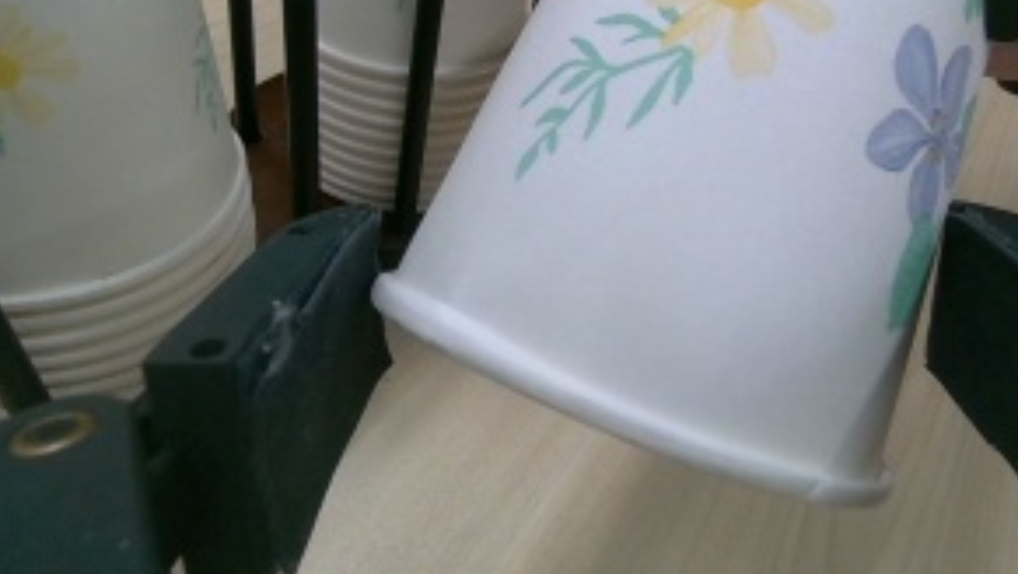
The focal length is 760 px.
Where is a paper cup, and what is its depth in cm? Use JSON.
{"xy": [666, 264], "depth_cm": 7.3}
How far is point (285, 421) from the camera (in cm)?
7.1
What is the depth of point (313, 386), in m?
0.077
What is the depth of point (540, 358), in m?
0.072
